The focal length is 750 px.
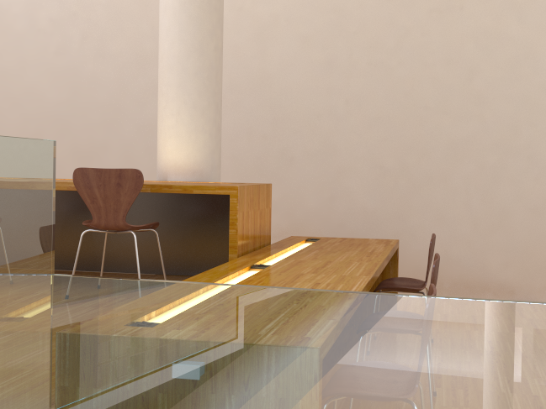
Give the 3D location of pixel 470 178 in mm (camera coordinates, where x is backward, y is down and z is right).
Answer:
(-6178, -219, 1665)

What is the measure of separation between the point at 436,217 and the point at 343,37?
175 cm

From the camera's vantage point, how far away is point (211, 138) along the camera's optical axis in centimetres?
498

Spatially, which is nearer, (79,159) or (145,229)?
(145,229)

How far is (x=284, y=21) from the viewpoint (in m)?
6.49

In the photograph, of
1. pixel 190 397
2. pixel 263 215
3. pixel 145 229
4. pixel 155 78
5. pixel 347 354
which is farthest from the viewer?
pixel 155 78

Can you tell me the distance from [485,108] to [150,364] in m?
4.74

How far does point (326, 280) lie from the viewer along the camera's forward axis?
125 inches

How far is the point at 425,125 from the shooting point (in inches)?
246

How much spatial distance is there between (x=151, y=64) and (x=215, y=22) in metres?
1.96

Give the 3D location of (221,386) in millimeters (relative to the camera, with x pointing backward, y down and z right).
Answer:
(-2001, 481, -134)

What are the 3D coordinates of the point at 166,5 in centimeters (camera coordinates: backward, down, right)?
(-493, -131, -70)

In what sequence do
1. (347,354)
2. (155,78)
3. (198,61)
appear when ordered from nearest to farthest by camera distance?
(347,354) < (198,61) < (155,78)

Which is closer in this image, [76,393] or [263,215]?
[76,393]

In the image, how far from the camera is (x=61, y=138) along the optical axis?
7022mm

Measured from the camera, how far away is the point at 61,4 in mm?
6968

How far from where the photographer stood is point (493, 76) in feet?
20.0

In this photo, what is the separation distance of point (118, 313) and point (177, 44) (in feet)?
10.2

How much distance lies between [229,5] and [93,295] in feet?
16.2

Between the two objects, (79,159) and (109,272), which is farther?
(79,159)

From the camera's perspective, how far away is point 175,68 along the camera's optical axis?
490cm

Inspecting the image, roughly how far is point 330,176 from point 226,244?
1.89 metres

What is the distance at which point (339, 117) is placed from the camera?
641 centimetres
